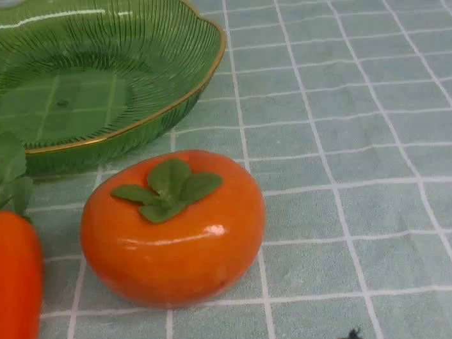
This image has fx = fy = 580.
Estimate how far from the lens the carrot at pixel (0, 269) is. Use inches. The carrot at pixel (0, 269) sits about 10.4 inches away.
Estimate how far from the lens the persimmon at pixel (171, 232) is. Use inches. The persimmon at pixel (171, 232) sits about 9.8 inches away.
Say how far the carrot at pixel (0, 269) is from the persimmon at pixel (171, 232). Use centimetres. Just about 8.2 centimetres.
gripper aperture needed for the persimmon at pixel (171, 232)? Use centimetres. Approximately 8.7 centimetres.
